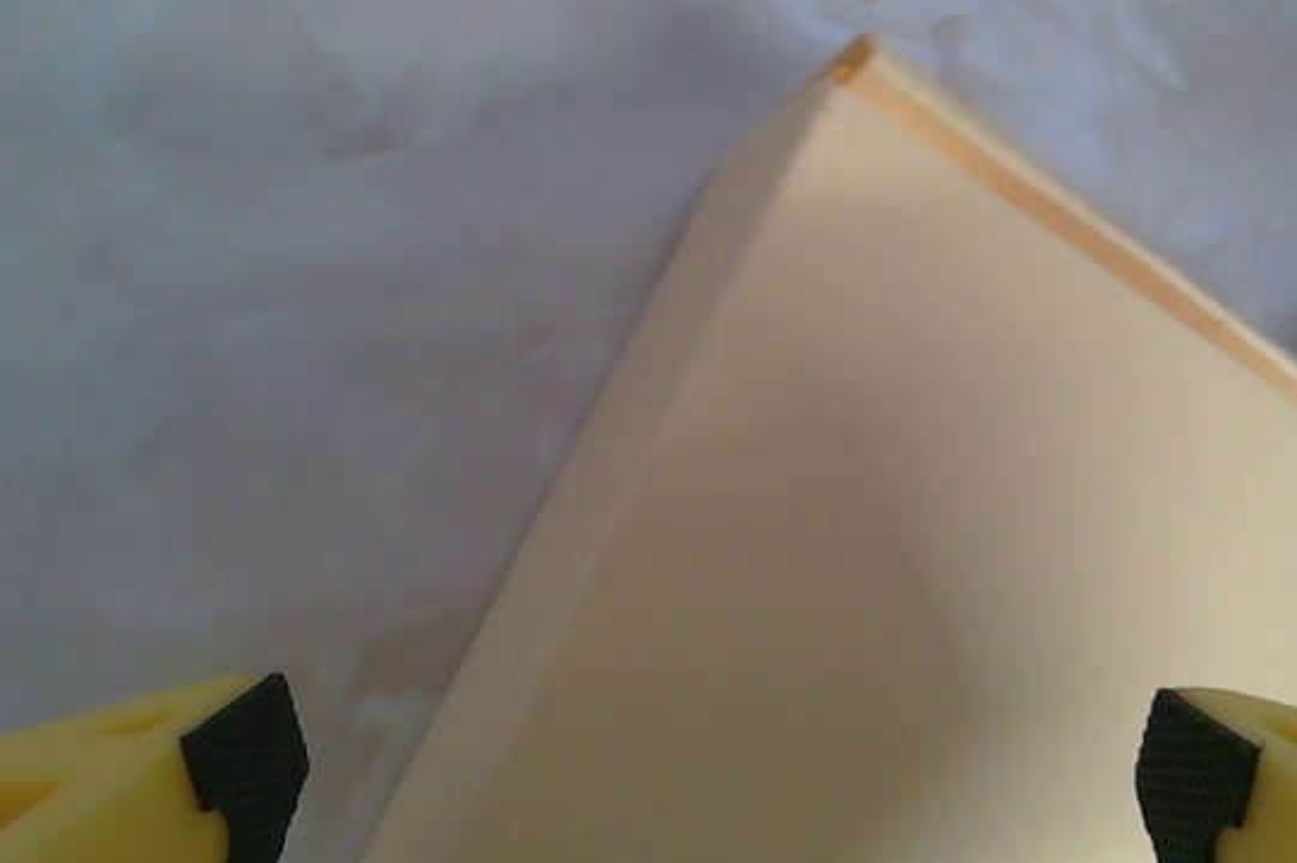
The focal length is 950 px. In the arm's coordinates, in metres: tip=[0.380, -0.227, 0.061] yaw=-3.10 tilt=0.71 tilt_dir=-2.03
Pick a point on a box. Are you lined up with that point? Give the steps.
Box: at (921, 571)
Going straight down, the gripper lands at: (701, 720)
Offset right in the image ≈ 0.026 m
Offset up in the image ≈ 0.015 m
Image right, in the arm's axes = (cos(yaw), sin(yaw)) = (cos(-3.10), sin(-3.10)) = (-0.999, -0.042)
Image up, in the arm's axes = (-sin(yaw), cos(yaw)) = (0.042, -0.999)
Move = offset right × image right + offset up × image up = 0.026 × (-0.999, -0.042) + 0.015 × (0.042, -0.999) = (-0.025, -0.016) m
Goal = tip + move = (0.380, -0.227) + (-0.025, -0.016) = (0.355, -0.243) m
Distance to move = √((-0.025)² + (-0.016)²) = 0.030 m
Lined up (within 0.02 m)? 0.030 ≥ 0.02, so no
